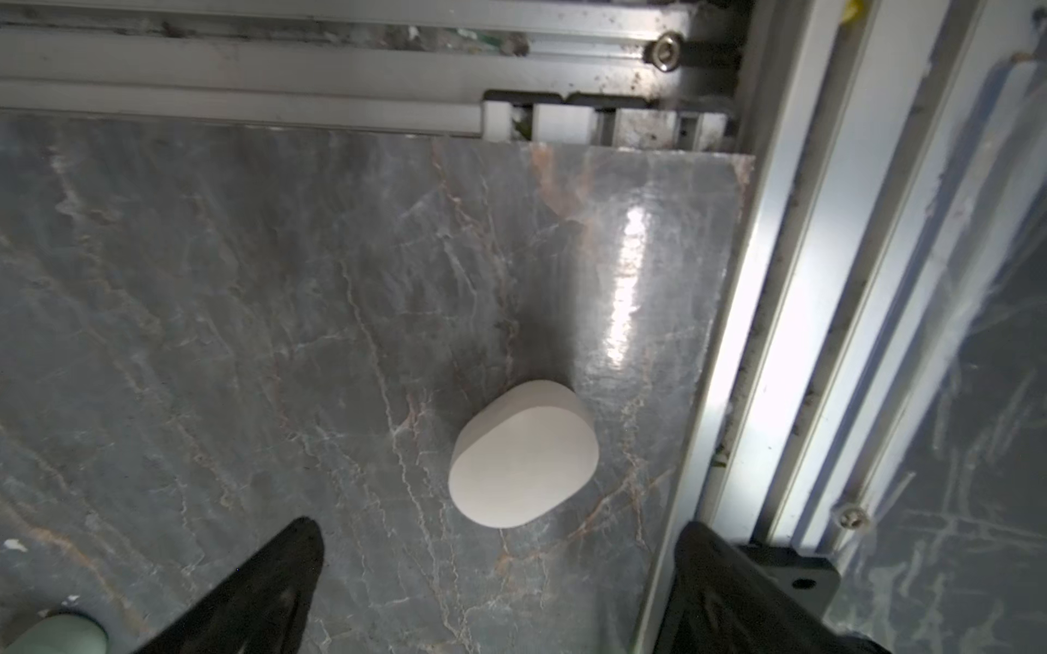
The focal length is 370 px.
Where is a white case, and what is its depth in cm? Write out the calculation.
Location: (524, 453)
Edge pixels: (453, 501), (588, 411)
Apparent size = √((588 − 453)² + (501 − 411)²) = 162 px
Actual size ≈ 6.0 cm
Distance = focal length × actual size ÷ apparent size = 370 × 6.0 ÷ 162 = 13.7 cm
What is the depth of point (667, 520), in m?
0.173
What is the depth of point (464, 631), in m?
0.201
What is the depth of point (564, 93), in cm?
13.0
